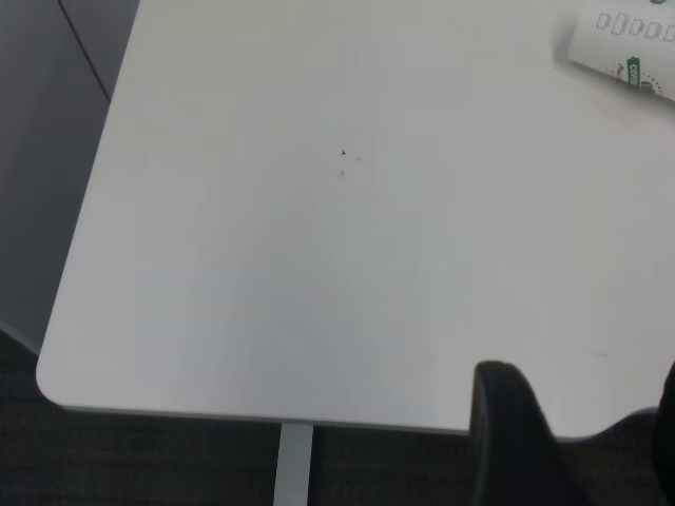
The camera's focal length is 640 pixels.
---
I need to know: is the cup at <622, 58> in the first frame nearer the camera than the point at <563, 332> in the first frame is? no
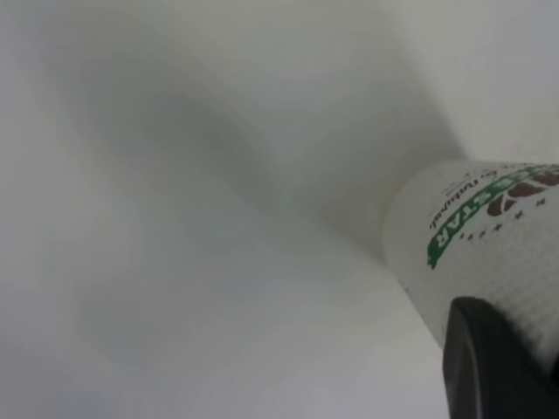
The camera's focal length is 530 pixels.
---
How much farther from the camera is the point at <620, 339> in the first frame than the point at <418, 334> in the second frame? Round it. 0.22 meters
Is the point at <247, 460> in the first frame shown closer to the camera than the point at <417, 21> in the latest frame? no
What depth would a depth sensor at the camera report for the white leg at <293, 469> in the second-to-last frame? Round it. 1.23 meters
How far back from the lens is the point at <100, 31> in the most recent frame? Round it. 0.22 meters
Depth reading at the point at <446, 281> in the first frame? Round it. 0.51 meters
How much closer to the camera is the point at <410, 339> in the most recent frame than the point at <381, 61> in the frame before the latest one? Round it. 0.35 meters
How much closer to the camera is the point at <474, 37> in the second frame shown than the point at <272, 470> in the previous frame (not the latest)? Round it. 1.00 meters
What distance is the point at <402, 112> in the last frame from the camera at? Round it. 0.24 meters
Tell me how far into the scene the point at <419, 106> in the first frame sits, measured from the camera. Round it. 0.58 meters
